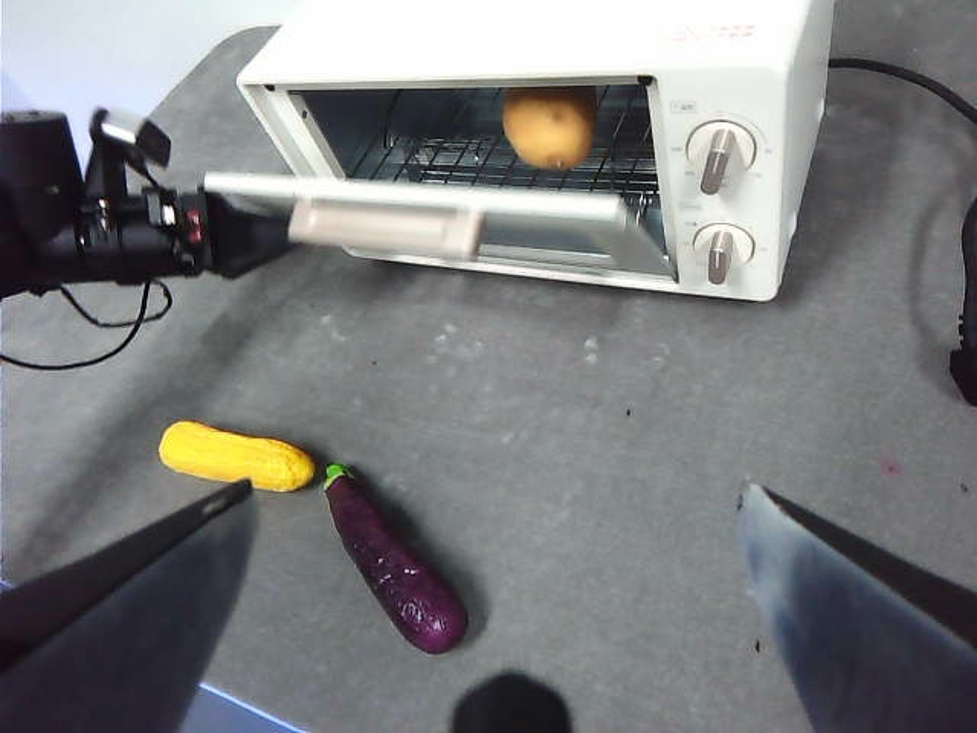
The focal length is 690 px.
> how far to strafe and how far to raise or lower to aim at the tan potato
right 3 cm; up 6 cm
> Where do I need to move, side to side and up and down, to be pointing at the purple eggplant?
left 6 cm; down 19 cm
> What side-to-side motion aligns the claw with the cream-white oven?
right 13 cm
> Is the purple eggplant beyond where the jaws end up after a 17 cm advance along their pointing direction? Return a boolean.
true
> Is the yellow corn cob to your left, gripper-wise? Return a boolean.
true
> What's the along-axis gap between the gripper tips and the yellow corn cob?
33 cm
